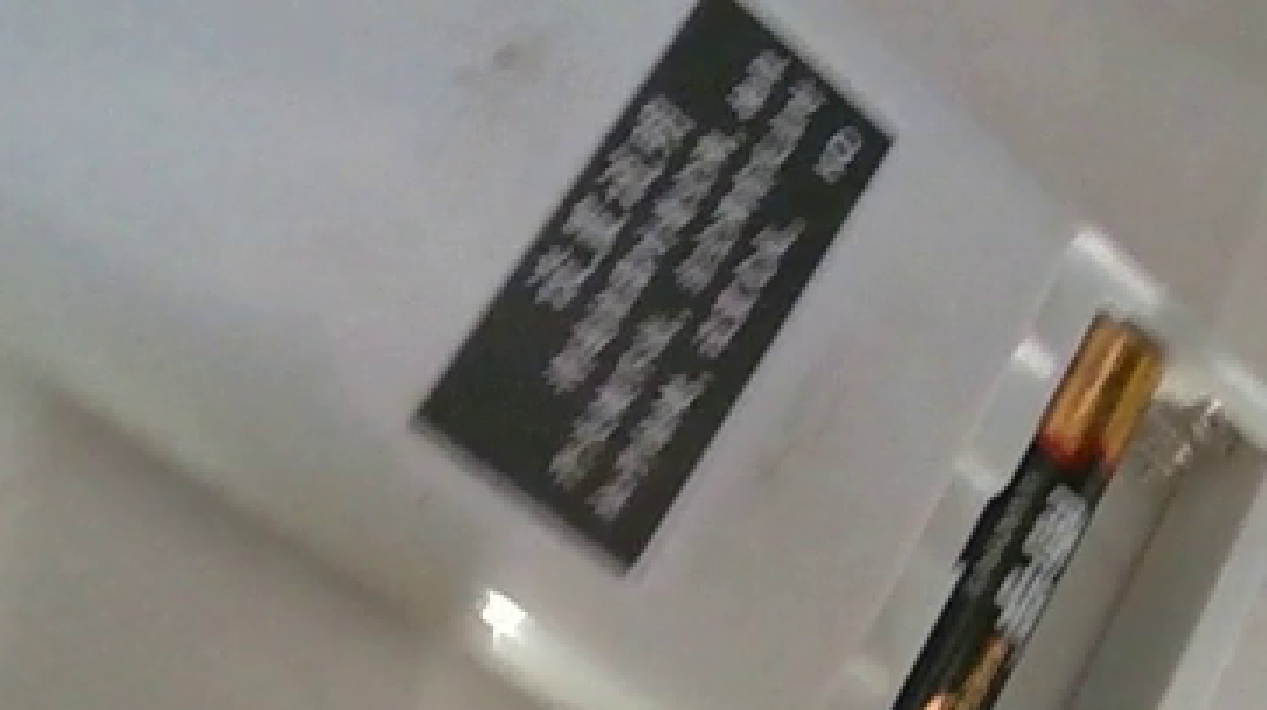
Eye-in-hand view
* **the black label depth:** 90 mm
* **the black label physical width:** 17 mm
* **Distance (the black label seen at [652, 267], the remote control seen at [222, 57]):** 29 mm
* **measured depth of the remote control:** 79 mm
